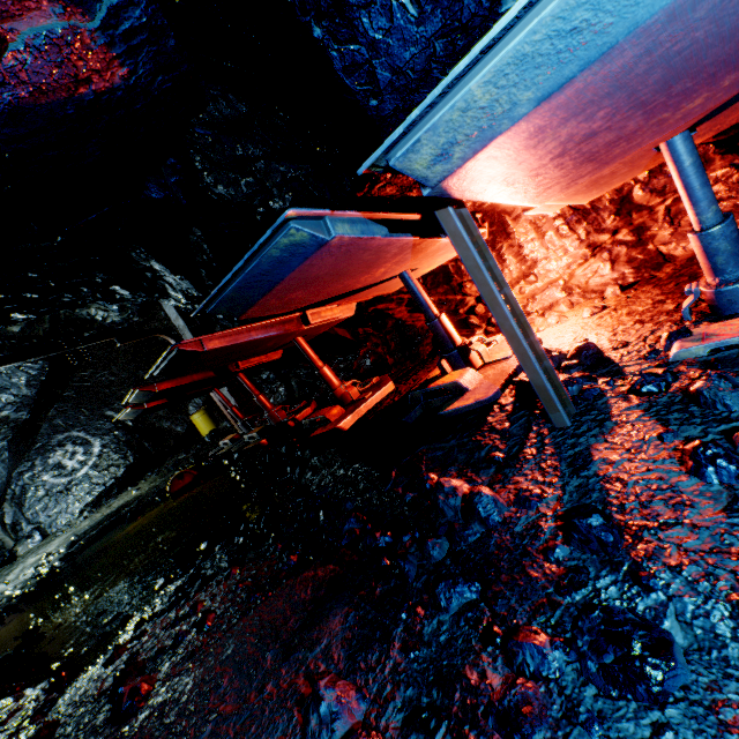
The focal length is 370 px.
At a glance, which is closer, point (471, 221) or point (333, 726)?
point (333, 726)

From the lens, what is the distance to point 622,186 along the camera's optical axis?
4.63m

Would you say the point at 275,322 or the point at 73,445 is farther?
the point at 73,445

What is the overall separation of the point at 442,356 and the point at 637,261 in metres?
2.90

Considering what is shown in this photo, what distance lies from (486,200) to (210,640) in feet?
12.2

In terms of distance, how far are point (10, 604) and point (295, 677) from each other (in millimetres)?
8903

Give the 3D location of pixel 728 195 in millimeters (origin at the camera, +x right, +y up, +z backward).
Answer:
(4082, 1979, -4207)

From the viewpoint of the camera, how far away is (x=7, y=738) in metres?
2.98

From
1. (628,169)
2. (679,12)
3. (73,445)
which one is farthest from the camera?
(73,445)

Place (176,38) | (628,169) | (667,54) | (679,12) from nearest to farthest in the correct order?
(679,12)
(667,54)
(176,38)
(628,169)

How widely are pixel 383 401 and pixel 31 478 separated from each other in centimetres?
1347

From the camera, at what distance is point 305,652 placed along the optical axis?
2.20m

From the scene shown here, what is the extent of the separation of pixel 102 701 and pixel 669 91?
17.5 ft

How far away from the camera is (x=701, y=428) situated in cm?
205

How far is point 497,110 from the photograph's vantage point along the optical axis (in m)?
1.49

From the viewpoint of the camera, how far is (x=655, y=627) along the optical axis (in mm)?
1419

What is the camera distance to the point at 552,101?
1488 millimetres

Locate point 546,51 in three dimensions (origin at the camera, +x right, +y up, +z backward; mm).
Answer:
(613, 1101, -1278)

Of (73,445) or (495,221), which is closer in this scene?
(495,221)

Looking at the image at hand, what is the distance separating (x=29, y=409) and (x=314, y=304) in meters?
13.8

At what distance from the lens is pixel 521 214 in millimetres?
5258

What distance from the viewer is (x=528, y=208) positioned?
3.06 m

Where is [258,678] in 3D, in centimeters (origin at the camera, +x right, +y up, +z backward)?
(-67, -185, -222)
